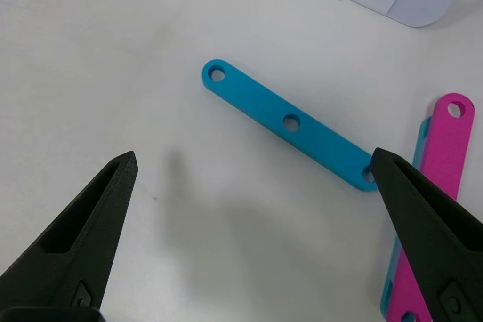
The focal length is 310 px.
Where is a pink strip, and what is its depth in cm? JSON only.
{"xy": [448, 138], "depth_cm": 16.1}
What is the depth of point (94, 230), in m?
0.088
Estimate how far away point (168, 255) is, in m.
0.162
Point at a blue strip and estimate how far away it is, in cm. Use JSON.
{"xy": [314, 139], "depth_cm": 16.6}
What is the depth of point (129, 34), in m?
0.185
